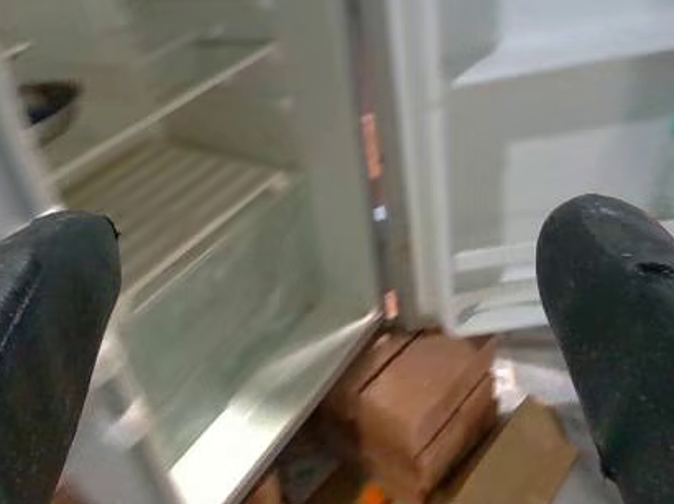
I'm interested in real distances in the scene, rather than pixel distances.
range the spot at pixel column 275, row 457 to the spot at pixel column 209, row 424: 91 millimetres
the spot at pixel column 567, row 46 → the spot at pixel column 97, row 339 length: 707 millimetres
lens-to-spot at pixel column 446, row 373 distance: 940 millimetres
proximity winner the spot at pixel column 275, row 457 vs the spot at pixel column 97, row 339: the spot at pixel column 97, row 339
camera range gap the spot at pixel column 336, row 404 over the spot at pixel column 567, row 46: 266 millimetres
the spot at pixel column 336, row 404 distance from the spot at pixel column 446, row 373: 162 millimetres
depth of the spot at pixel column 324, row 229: 918 millimetres
